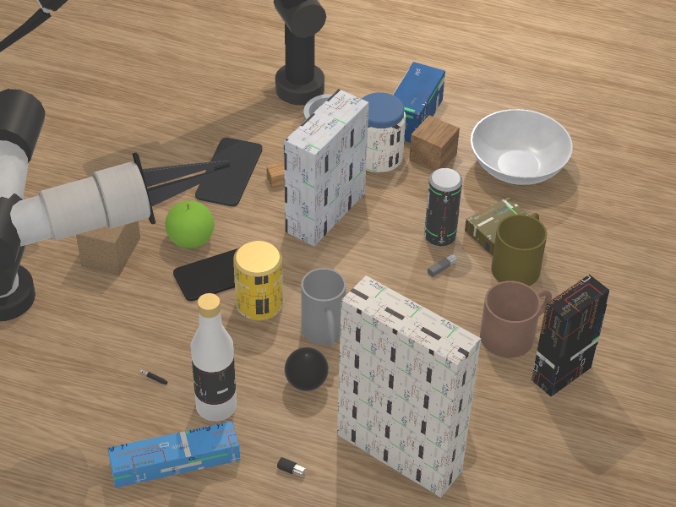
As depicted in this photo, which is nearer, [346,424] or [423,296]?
[346,424]

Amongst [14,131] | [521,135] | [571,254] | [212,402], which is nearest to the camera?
[14,131]

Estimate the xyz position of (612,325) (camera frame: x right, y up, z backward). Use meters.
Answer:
(0.429, -0.113, -2.210)

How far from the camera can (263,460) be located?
79.63 inches

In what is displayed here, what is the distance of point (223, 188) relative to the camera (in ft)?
7.856

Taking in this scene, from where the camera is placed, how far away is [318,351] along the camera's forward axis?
2.090m

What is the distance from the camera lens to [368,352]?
6.153 feet

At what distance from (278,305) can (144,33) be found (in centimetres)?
75.6

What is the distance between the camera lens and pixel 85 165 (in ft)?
8.001

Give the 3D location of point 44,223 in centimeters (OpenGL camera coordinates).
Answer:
(-39.0, 4.0, -188.0)

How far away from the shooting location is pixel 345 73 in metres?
2.621

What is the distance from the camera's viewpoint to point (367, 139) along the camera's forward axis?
238.3 centimetres

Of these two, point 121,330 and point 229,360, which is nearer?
point 229,360

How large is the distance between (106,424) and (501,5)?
47.93 inches

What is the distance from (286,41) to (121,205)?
0.699 meters

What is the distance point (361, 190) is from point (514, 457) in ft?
1.877

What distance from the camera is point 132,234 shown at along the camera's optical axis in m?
2.278

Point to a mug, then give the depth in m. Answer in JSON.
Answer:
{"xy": [519, 248], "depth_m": 2.199}
